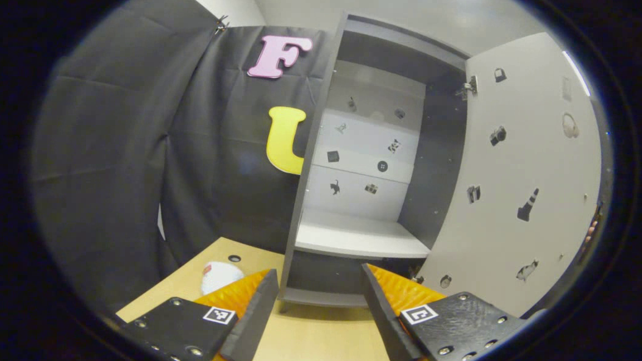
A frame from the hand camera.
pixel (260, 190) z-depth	847 millimeters
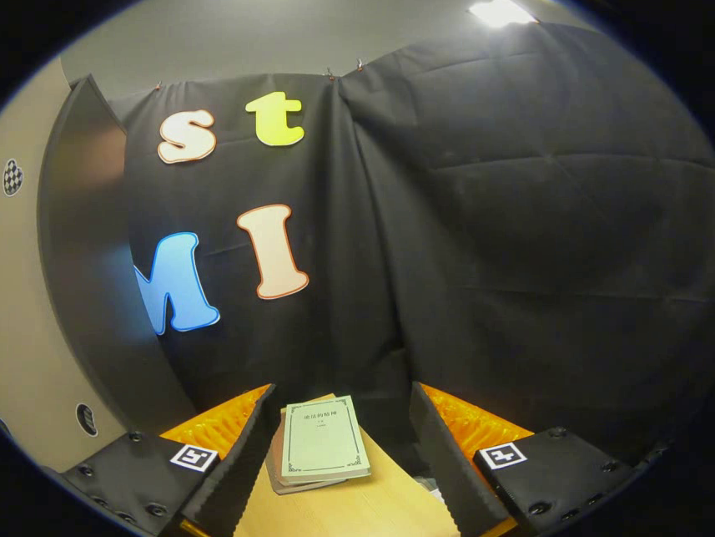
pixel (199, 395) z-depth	630 millimeters
